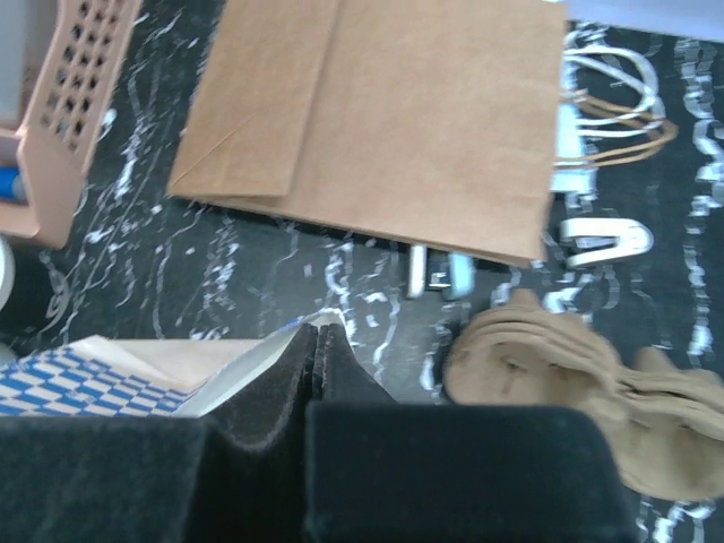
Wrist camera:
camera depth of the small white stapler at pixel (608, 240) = 41.6 cm
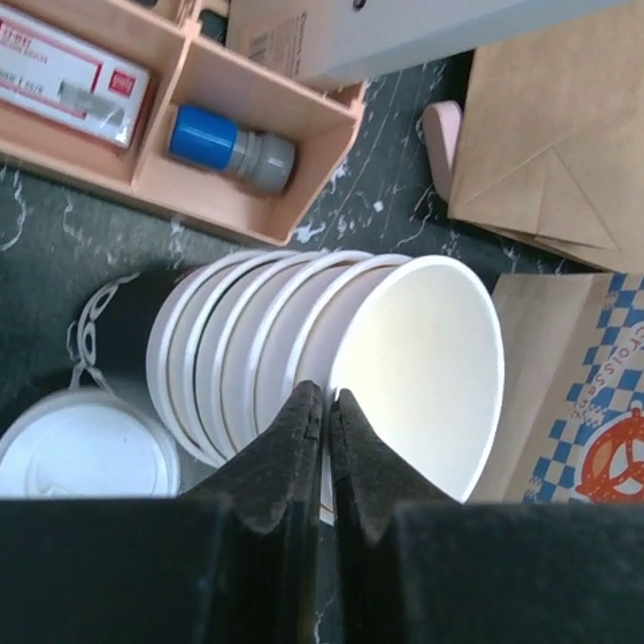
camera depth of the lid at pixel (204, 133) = 29.7 cm
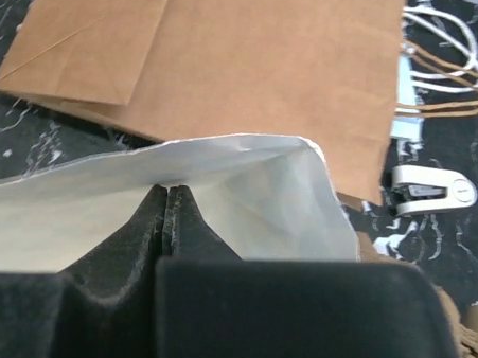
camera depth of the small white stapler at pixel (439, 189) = 39.2 cm
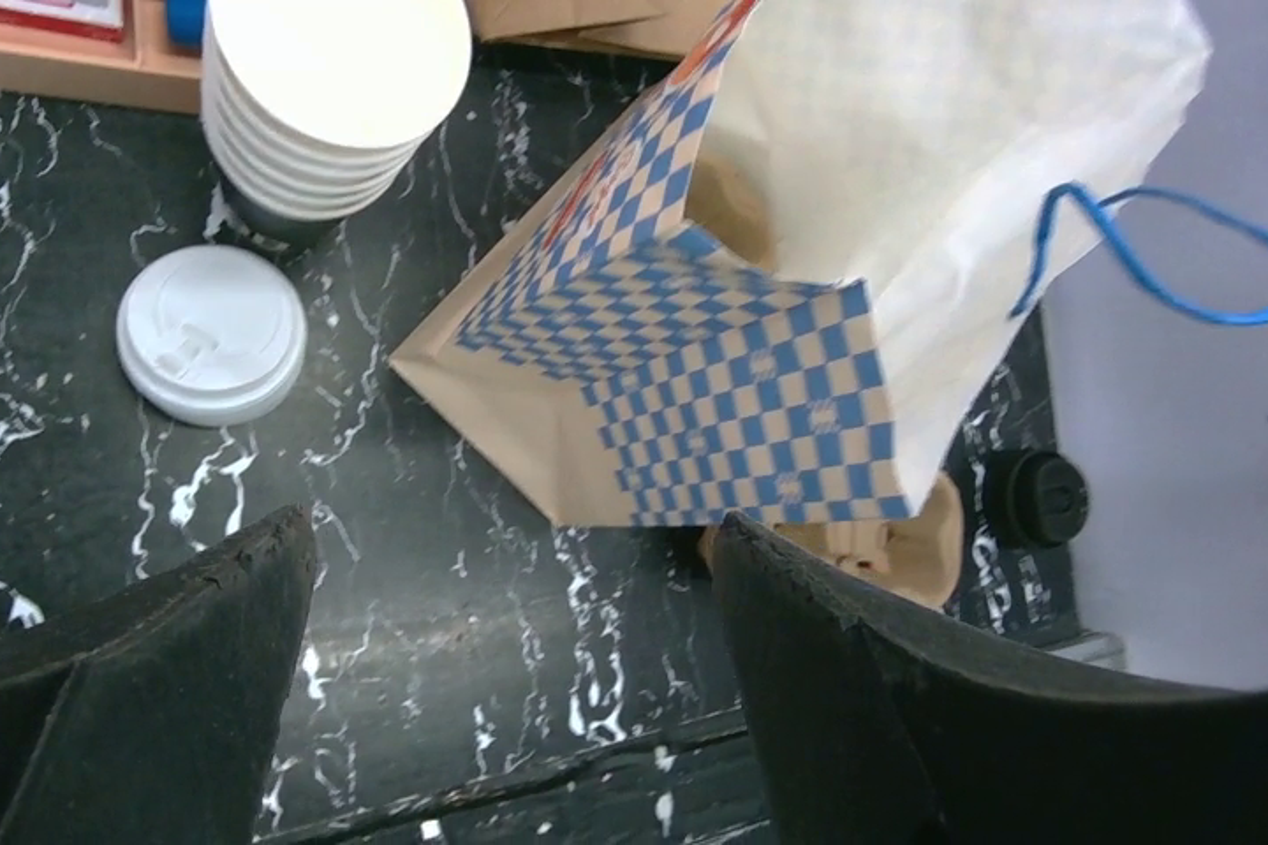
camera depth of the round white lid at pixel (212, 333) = 37.8 cm
